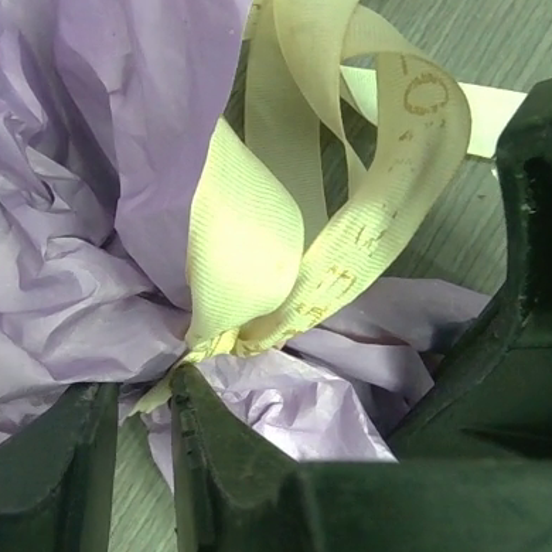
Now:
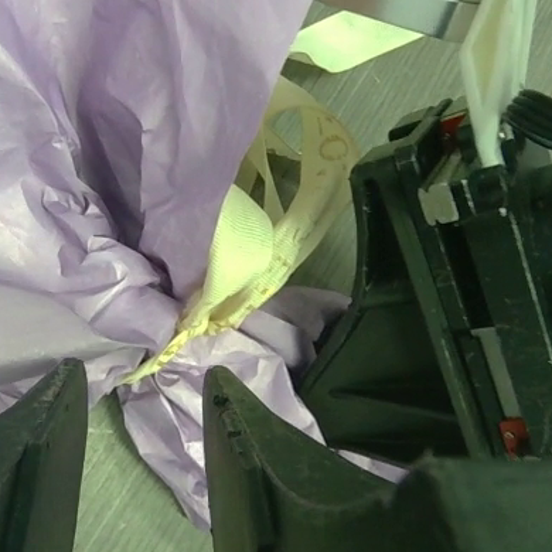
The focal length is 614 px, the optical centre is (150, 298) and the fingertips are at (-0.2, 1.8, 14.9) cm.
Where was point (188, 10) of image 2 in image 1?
out of view
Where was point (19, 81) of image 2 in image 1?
out of view
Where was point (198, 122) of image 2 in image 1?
[162, 76]
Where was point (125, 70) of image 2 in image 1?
[77, 5]
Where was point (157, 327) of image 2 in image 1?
[142, 352]
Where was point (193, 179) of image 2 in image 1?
[168, 159]
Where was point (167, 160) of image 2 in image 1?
[141, 132]
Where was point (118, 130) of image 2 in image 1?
[91, 92]
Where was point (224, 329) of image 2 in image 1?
[255, 353]
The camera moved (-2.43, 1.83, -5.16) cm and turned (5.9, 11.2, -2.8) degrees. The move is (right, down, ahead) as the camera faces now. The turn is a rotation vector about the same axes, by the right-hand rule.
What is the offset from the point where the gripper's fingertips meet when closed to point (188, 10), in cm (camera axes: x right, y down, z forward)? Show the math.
Match in image 1: out of view, so can't triangulate
Estimated depth: about 14.0 cm
Right of the camera = (x - centre x) * depth / focal length = (188 - 150) * 14.0 / 614 = 0.9 cm
Down from the camera = (y - centre y) * depth / focal length = (10 - 298) * 14.0 / 614 = -6.6 cm
From the fingertips = (right, down, depth) - fingertips = (0.9, -6.6, 14.0) - (-0.2, 1.8, 14.9) = (1.1, -8.4, -0.9) cm
Between the fingers? no
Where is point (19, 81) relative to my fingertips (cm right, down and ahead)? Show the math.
Match in image 1: out of view, so can't triangulate
Estimated depth: about 14.5 cm
Right of the camera = (x - centre x) * depth / focal length = (19 - 150) * 14.5 / 614 = -3.1 cm
Down from the camera = (y - centre y) * depth / focal length = (81 - 298) * 14.5 / 614 = -5.1 cm
From the fingertips = (right, down, depth) - fingertips = (-3.1, -5.1, 14.5) - (-0.2, 1.8, 14.9) = (-2.9, -6.9, -0.4) cm
Between the fingers? no
